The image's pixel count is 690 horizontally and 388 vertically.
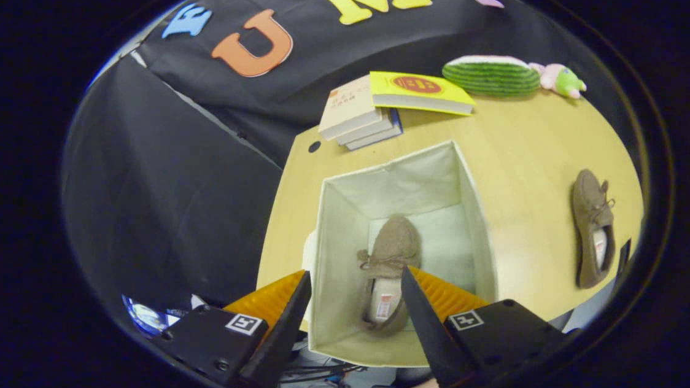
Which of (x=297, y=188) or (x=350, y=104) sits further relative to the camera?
(x=297, y=188)

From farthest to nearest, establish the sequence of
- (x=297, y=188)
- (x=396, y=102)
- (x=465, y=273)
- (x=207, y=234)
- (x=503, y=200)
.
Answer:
(x=207, y=234) > (x=297, y=188) > (x=396, y=102) > (x=503, y=200) > (x=465, y=273)

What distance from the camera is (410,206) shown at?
0.335 meters

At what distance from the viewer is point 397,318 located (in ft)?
0.704

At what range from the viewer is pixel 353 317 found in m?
0.252

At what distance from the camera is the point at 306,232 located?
1.650 ft

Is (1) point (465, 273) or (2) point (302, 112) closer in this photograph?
(1) point (465, 273)

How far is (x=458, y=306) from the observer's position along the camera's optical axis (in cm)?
8.0

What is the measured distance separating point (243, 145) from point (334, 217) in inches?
33.90

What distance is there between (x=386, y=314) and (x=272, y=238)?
42.4 cm

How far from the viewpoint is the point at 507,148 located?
32.2 centimetres

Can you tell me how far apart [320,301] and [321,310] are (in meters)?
0.013

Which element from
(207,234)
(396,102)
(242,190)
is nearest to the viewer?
(396,102)

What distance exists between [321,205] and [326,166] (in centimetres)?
39.0

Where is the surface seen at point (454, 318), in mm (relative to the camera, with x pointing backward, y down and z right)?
(-63, 64, 48)

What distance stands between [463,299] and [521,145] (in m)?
0.434

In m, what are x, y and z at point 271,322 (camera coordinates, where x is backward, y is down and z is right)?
(-0.075, 0.072, -0.037)

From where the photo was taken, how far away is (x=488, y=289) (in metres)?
0.133

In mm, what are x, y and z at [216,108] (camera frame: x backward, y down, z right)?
(-772, -494, -650)

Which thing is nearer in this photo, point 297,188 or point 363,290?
point 363,290

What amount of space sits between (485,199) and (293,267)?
0.459 m

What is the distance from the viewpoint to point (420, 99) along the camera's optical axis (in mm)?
408

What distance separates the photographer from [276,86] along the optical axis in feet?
2.295
